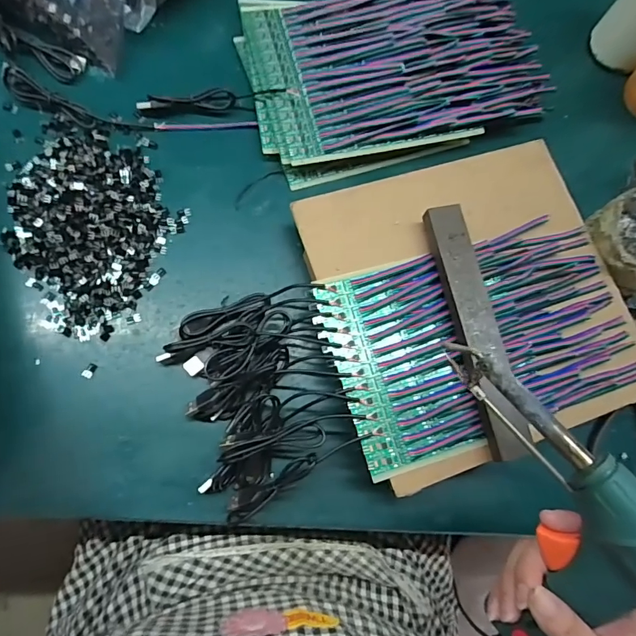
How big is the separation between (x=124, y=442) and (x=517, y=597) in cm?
30.2

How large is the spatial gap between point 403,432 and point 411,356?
0.062 metres

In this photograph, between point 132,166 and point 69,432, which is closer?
point 69,432

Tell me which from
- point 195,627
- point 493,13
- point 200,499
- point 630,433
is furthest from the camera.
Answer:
point 493,13

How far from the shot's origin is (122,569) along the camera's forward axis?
15.03 inches

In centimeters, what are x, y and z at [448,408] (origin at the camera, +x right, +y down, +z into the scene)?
(10.5, 7.4, 35.0)

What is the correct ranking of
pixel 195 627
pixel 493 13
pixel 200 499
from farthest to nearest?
pixel 493 13, pixel 200 499, pixel 195 627

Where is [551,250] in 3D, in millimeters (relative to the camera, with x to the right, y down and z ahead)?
(206, -57, 397)

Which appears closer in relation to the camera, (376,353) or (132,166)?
(376,353)

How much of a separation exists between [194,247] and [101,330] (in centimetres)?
10.6

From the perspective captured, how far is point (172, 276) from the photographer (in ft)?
1.291

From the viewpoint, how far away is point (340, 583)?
0.361 m

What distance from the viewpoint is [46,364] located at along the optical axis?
14.07 inches

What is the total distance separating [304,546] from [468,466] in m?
0.160

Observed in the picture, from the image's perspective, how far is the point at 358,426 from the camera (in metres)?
0.340

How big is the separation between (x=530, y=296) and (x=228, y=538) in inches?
13.26

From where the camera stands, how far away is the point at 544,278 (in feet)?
1.269

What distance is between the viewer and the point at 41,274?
37.4cm

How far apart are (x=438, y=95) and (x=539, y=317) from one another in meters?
0.234

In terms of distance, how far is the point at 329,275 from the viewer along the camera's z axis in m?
0.373

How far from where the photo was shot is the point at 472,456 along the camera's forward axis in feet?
1.112

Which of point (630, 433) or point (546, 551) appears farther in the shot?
point (630, 433)

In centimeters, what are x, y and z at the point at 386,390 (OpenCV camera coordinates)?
(5.5, 6.0, 35.0)
